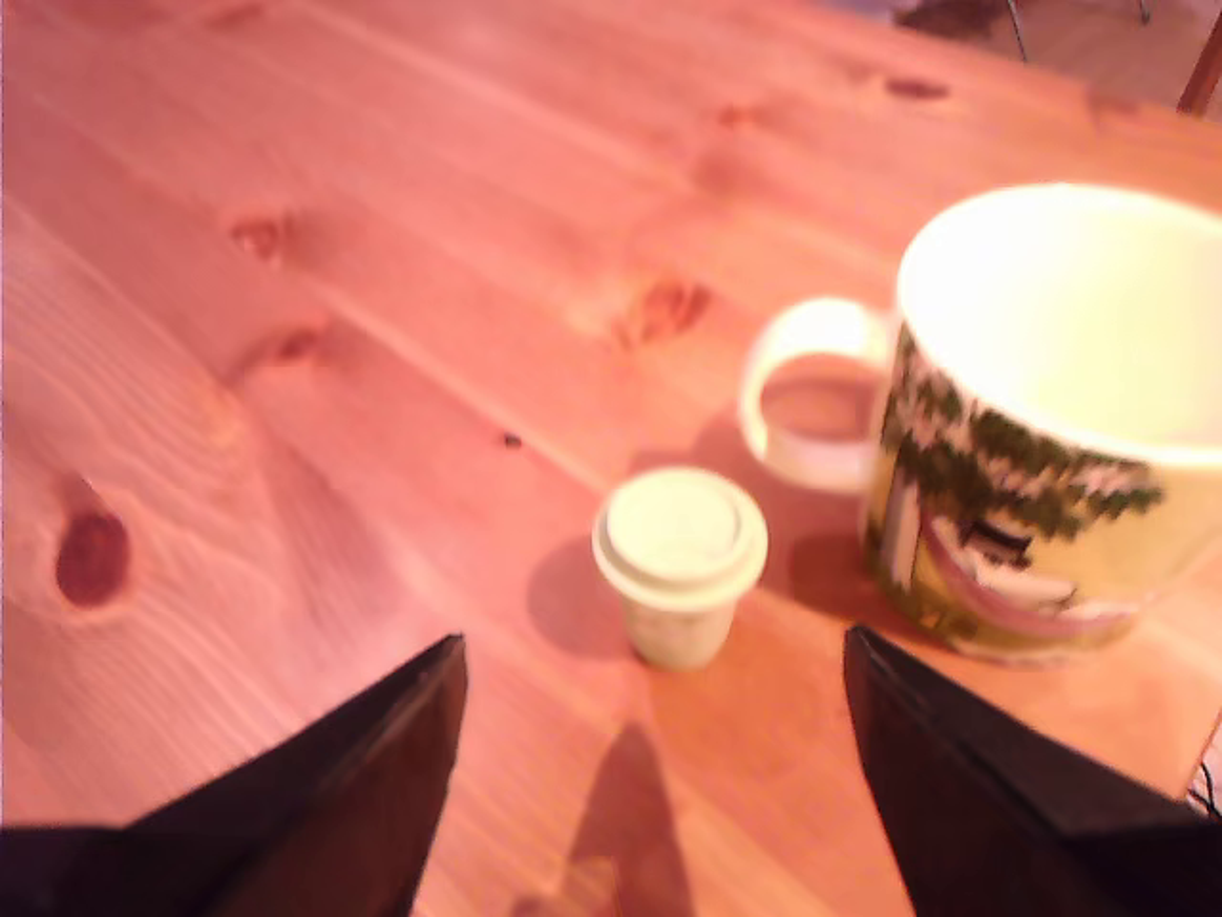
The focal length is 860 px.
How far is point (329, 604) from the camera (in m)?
0.219
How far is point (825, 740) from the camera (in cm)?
19.2
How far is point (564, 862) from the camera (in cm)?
17.6
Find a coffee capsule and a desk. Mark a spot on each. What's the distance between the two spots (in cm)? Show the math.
Coffee capsule: pixel (678, 562), depth ≈ 17.5 cm
Desk: pixel (382, 289), depth ≈ 30.5 cm
Gap in the image plane ≈ 12.6 cm
Depth gap = 30.5 − 17.5 = 13.0 cm
Distance = √(gap in the image plane² + depth gap²) = √(12.6² + 13.0²) = 18.1 cm
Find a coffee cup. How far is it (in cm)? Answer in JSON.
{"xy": [993, 490], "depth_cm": 16.1}
